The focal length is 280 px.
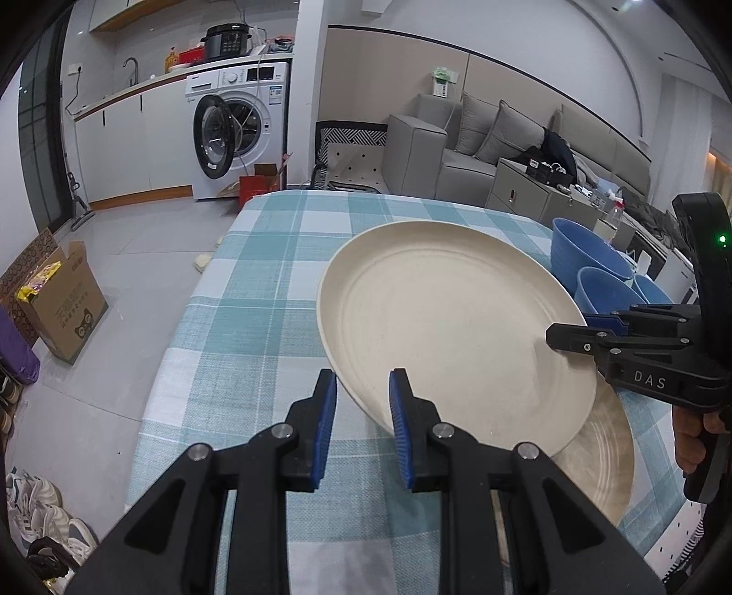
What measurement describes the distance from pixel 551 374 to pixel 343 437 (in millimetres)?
154

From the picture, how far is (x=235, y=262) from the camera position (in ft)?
1.059

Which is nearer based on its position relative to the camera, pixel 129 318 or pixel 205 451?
pixel 205 451

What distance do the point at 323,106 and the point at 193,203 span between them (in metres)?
1.133

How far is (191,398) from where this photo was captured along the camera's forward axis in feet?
0.610

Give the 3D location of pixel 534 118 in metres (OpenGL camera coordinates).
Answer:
(1.440, 1.568, -1.649)

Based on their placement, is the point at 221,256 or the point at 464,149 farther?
the point at 464,149

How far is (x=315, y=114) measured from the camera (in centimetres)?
148.0

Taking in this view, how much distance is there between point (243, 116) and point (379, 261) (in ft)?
5.077

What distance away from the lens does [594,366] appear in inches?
5.47

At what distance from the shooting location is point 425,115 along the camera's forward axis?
63.45 inches

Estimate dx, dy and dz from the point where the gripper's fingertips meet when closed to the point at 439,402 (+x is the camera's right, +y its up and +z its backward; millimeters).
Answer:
(42, -19, -14)

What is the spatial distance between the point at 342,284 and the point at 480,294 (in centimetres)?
10.6

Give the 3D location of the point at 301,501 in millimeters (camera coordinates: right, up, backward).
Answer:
(-40, -129, -147)

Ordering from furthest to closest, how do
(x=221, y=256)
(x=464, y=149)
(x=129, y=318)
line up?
(x=464, y=149), (x=129, y=318), (x=221, y=256)

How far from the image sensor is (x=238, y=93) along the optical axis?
107.0 cm

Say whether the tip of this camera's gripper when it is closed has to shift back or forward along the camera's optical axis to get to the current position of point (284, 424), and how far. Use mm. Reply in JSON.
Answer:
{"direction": "back", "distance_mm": 52}

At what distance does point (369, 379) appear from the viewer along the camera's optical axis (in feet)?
0.479

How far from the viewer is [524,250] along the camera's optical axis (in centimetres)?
44.6

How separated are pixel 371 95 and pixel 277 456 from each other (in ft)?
7.140

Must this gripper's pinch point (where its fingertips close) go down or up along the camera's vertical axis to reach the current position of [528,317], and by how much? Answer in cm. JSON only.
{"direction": "up", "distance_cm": 2.4}

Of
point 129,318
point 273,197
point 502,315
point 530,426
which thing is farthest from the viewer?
point 129,318

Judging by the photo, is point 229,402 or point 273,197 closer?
point 229,402

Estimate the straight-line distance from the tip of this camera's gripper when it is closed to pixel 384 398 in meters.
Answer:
0.021

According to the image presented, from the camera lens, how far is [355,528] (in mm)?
137

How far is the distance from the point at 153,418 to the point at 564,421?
0.290m

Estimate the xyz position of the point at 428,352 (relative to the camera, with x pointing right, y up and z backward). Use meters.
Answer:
(0.039, -0.029, -0.165)
